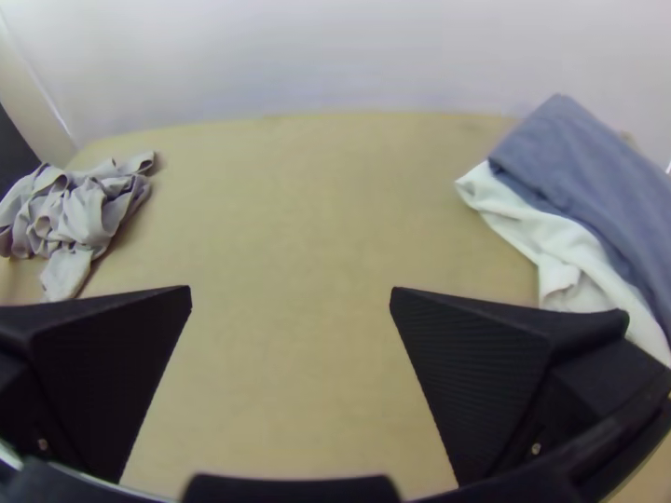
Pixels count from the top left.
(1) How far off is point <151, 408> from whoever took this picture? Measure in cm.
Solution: 23.2 centimetres.
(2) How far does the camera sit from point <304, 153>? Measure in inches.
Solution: 16.3 inches.
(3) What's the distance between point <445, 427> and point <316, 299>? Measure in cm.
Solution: 21.2 centimetres.
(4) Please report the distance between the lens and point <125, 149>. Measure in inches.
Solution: 21.7 inches.
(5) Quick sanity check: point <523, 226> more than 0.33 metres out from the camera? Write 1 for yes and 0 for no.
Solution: 0
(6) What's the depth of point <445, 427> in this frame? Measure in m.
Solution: 0.077 metres.
